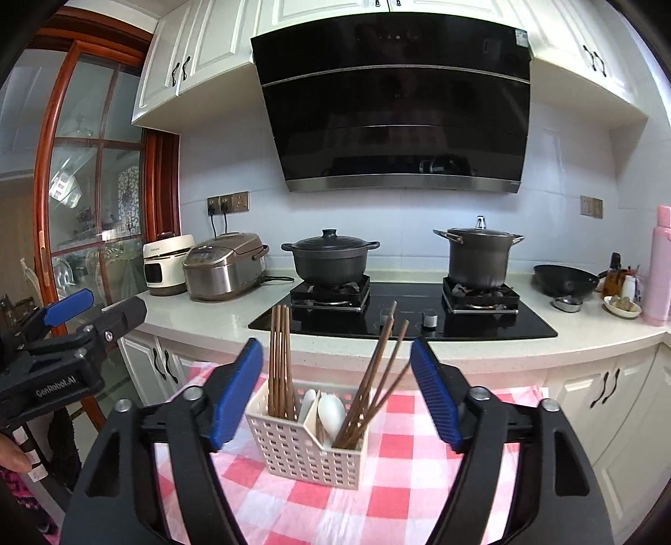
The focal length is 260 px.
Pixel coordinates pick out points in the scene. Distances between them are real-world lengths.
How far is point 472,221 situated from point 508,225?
0.167 meters

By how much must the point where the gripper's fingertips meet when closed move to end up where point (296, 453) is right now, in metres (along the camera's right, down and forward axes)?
(-0.053, 0.189, 0.143)

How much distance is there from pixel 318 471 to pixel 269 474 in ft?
0.312

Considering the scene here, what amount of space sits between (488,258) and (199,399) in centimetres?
70.7

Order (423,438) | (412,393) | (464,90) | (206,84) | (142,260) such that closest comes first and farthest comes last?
1. (423,438)
2. (412,393)
3. (464,90)
4. (206,84)
5. (142,260)

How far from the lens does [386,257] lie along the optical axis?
104.1cm

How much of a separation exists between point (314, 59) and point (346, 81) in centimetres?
12.9

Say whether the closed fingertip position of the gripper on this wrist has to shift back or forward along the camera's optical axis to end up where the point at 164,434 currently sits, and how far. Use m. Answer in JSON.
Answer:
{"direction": "back", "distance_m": 0.066}

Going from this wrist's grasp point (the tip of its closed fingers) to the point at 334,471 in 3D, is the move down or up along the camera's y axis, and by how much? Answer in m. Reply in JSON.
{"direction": "down", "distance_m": 0.218}

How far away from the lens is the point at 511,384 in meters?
0.444

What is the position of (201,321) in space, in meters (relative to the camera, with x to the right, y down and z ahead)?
(-0.399, 0.130, 0.681)

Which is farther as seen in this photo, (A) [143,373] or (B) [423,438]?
(A) [143,373]

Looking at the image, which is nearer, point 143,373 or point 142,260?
point 143,373

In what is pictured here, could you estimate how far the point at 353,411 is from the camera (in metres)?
0.299

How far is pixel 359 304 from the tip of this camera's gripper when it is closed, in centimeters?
58.8

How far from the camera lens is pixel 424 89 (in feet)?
1.998

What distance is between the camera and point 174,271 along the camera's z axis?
2.980 ft

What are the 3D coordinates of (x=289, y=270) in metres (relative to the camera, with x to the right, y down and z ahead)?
(-0.211, -0.029, 1.147)

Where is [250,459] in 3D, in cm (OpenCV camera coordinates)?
(-14.2, 30.0, 33.1)

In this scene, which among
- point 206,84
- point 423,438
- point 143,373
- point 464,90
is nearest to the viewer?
point 423,438

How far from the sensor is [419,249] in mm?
1001

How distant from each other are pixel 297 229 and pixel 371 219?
32.3cm

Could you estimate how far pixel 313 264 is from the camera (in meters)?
0.721

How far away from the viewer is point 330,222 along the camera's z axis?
1058mm

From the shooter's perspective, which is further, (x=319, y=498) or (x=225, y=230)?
(x=225, y=230)

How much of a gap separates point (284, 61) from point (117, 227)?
115.9 centimetres

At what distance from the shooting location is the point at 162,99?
70.9cm
